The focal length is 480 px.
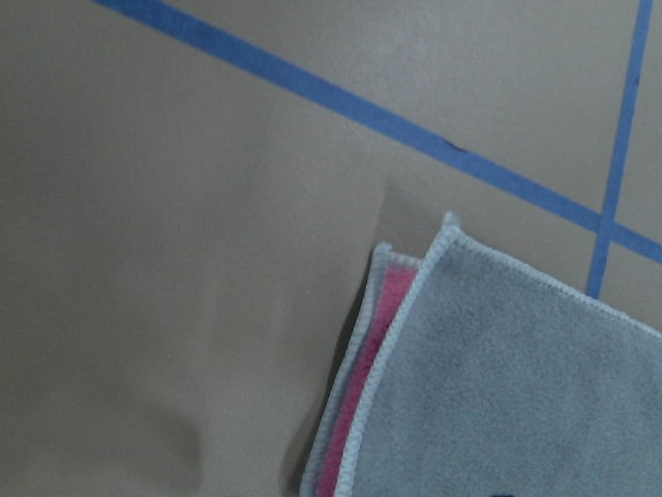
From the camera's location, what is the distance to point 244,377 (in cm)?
17.2

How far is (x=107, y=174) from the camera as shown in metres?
0.155

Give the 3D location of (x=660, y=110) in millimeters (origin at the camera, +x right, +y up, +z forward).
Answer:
(179, 76, 259)

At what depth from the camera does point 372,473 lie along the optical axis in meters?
0.185

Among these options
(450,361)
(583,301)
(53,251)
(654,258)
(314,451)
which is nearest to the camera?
(53,251)

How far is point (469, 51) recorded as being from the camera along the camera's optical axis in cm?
20.9

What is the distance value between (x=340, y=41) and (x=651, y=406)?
23.7 centimetres

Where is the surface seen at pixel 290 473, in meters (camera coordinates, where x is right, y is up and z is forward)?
(-0.015, -0.082, 0.177)

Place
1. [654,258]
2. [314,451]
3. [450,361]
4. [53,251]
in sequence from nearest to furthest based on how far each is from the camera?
1. [53,251]
2. [314,451]
3. [450,361]
4. [654,258]

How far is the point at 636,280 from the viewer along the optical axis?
0.815 feet

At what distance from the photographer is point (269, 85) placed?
17.6 cm

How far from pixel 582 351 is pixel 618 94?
0.133m

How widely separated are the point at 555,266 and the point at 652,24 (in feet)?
0.491

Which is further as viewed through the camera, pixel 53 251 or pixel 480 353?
pixel 480 353

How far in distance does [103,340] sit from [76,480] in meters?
0.045

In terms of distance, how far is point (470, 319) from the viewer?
0.201m

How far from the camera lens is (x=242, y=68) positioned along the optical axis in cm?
17.2

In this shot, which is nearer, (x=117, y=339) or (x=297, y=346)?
(x=117, y=339)

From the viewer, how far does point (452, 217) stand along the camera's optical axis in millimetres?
204

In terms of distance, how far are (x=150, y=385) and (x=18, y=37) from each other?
4.59 inches

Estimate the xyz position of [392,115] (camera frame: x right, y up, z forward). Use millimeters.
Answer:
(25, 55, 195)

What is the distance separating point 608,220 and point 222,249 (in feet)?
0.633

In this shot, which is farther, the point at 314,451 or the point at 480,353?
the point at 480,353
